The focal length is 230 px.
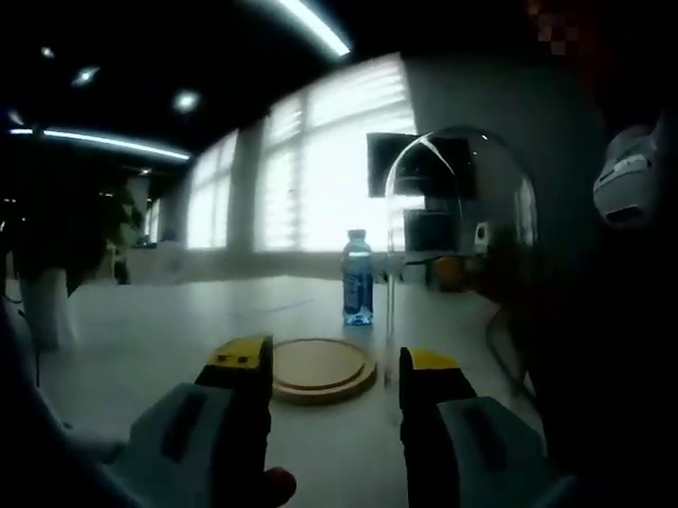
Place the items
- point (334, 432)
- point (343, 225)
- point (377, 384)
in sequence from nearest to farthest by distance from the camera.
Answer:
point (334, 432), point (377, 384), point (343, 225)

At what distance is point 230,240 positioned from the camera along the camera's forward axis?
2.779 m

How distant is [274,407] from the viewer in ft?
0.595

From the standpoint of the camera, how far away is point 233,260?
2.707 meters

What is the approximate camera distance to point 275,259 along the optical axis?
88.76 inches

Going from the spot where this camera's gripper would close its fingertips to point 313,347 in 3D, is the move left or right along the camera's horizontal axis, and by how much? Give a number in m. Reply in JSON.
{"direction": "left", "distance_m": 0.043}

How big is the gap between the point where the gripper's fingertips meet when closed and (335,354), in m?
0.207

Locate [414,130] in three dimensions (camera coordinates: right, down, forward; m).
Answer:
(0.542, -0.882, 1.462)

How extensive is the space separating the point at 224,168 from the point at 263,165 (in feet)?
3.638

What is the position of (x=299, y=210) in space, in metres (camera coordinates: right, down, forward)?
(-0.416, -0.362, 2.100)

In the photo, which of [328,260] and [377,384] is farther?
[328,260]

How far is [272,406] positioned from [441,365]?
0.190m

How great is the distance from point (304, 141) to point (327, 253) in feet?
3.954

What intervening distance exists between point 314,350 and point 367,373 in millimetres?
98

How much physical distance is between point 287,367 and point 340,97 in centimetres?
233.0

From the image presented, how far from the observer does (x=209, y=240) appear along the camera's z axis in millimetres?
3123

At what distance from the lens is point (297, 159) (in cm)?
216.3

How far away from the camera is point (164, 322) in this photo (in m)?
0.361

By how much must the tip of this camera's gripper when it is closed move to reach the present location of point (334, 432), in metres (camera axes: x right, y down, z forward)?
(-0.005, 0.115, 0.026)

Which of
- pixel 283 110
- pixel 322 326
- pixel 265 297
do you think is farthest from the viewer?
pixel 283 110

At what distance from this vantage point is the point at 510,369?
0.669 ft

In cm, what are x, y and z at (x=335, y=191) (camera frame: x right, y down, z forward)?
(-6.4, -48.7, 188.1)

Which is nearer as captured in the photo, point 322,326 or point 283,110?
point 322,326

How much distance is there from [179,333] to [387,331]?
420mm

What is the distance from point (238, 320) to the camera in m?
0.467

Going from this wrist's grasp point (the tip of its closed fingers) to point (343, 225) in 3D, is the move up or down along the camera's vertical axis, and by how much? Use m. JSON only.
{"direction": "up", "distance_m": 0.228}
